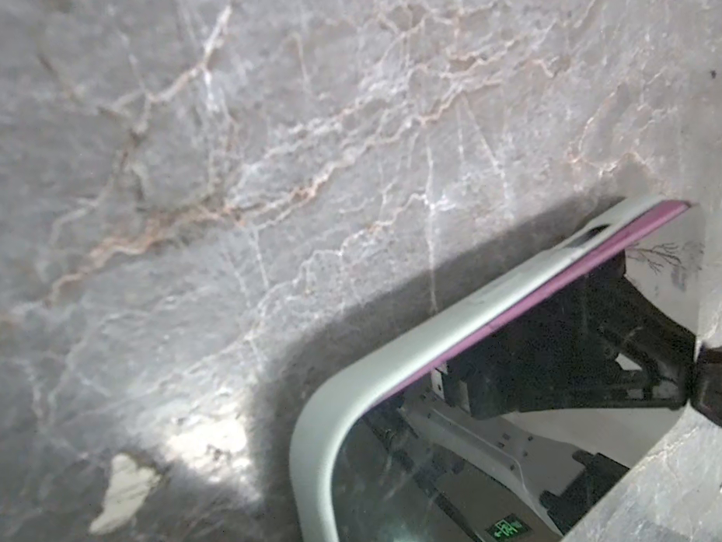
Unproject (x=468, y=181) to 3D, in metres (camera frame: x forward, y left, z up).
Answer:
(0.119, -0.023, 0.018)

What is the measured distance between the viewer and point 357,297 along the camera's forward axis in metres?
0.100

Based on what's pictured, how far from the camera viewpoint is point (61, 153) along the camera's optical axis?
63mm

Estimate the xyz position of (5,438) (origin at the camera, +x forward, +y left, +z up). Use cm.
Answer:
(6.1, 4.5, -2.0)

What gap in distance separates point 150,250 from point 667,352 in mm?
159

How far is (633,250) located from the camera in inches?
5.82

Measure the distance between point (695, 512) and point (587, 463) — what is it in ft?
0.582

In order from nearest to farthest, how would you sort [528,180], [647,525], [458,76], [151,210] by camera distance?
[151,210]
[458,76]
[528,180]
[647,525]

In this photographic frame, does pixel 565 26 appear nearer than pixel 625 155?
Yes

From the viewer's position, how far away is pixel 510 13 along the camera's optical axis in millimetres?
123

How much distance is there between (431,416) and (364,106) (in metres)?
0.056

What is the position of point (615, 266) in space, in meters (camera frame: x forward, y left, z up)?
(0.143, -0.065, 0.001)

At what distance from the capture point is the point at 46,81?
6.2 cm

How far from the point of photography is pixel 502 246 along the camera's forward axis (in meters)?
0.131

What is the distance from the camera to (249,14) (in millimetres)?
79

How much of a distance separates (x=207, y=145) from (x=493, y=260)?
77mm

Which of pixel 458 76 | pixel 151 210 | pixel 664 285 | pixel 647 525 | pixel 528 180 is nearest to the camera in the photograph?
pixel 151 210

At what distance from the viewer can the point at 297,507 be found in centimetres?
9.2

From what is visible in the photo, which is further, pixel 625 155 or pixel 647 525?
pixel 647 525

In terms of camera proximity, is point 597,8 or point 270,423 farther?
point 597,8

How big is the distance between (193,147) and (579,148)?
11.3cm

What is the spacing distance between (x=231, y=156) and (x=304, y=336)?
0.032 m

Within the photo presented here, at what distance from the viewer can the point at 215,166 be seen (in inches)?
3.06
